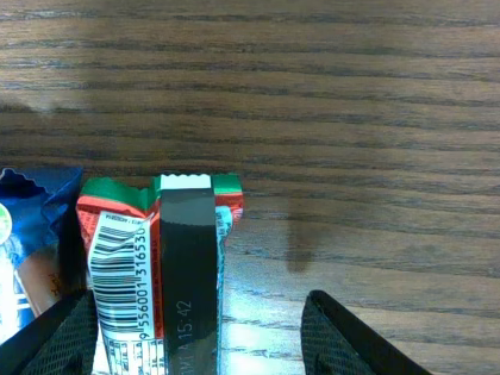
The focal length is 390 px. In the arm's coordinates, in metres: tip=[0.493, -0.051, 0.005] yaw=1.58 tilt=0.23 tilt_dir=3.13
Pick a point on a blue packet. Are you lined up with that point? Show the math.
Blue packet: at (6, 218)
Spot straight below the gripper: (192, 310)
Gap right in the image ≈ -0.041 m
Gap up in the image ≈ 0.025 m
Image right, in the arm's axes = (cos(yaw), sin(yaw)) = (cos(1.58), sin(1.58)) = (-0.009, 1.000)
Image up, in the arm's axes = (-sin(yaw), cos(yaw)) = (-1.000, -0.009)
Move = gap right · image right + gap up · image up = -0.041 · (-0.009, 1.000) + 0.025 · (-1.000, -0.009) = (-0.025, -0.041) m
Target = tip + move = (0.493, -0.051) + (-0.025, -0.041) = (0.468, -0.092) m
Distance to move = √((-0.025)² + (-0.041)²) = 0.048 m
Lined up (within 0.02 m)? 0.048 ≥ 0.02, so no
